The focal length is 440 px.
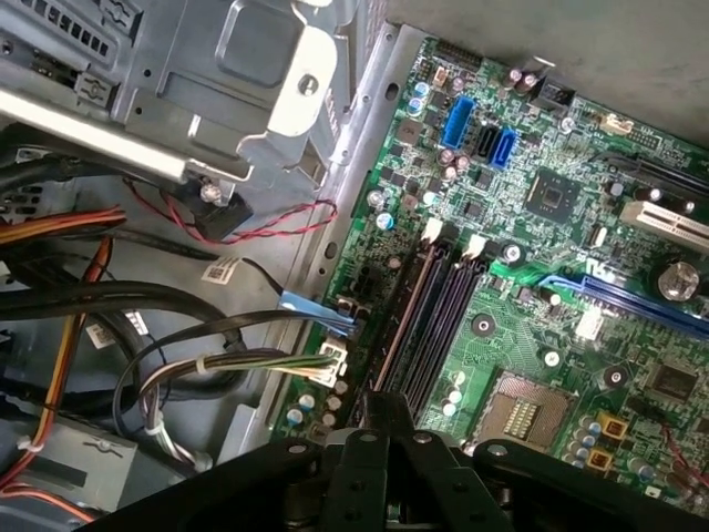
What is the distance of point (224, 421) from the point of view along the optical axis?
0.238m

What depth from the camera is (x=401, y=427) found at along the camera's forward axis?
0.410 feet

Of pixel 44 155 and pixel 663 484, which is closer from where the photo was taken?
pixel 44 155

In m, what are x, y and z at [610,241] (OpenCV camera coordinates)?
(0.127, -0.015, 0.215)

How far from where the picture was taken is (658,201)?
20.6 cm

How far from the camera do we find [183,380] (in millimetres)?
232

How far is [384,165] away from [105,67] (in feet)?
0.447

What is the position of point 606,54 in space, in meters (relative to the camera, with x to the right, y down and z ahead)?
(0.099, -0.085, 0.170)

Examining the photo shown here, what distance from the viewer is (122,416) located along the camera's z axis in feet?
0.626

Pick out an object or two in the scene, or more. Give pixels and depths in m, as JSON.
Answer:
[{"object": "bare processor socket", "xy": [522, 410], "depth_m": 0.225}]

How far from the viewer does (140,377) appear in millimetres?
204

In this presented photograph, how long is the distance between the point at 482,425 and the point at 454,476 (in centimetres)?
14.4

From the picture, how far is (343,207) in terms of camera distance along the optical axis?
22.3 centimetres

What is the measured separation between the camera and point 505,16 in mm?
170

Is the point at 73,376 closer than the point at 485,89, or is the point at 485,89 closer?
the point at 485,89

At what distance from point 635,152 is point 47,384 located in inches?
12.83

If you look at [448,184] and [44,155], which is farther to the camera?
[448,184]

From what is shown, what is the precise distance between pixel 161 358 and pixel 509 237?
0.187 metres
